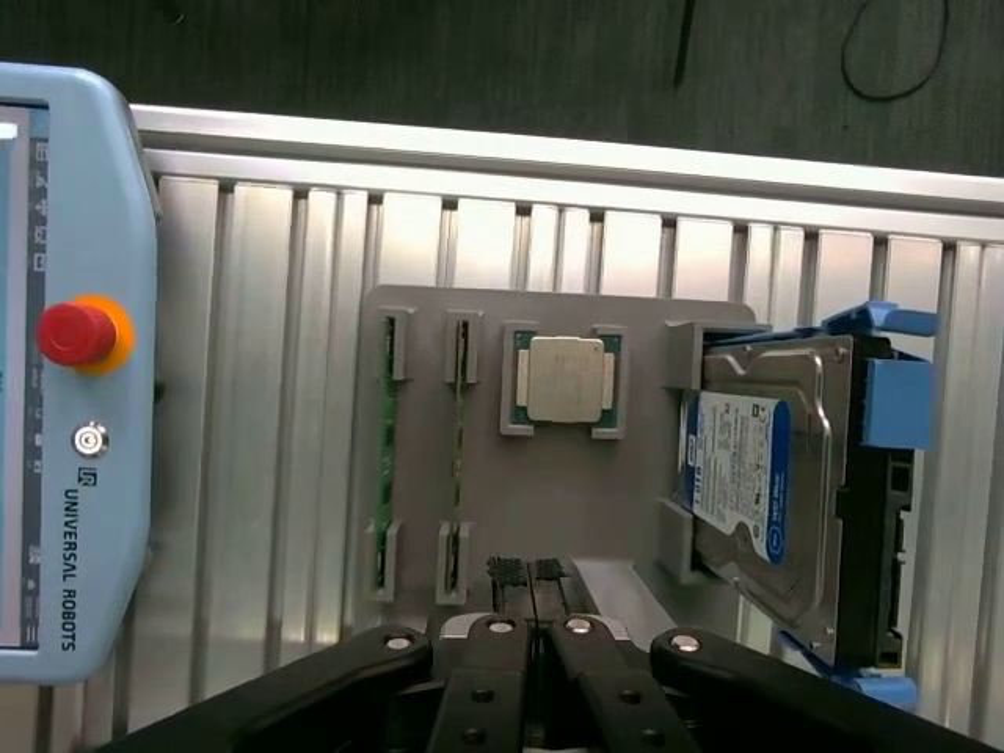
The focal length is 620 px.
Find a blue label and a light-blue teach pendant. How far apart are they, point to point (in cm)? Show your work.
Blue label: pixel (760, 479), depth ≈ 23.2 cm
Light-blue teach pendant: pixel (63, 377), depth ≈ 28.9 cm
Gap across the image ≈ 30.7 cm
Depth gap = 28.9 - 23.2 = 5.7 cm
Distance = √(gap across the image² + depth gap²) = √(30.7² + 5.7²) = 31.2 cm
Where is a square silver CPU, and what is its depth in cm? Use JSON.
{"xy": [565, 380], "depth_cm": 31.4}
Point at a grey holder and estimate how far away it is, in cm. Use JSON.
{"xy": [614, 502], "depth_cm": 33.1}
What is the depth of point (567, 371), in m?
0.31
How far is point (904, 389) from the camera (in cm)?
17.8
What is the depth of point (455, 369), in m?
0.30
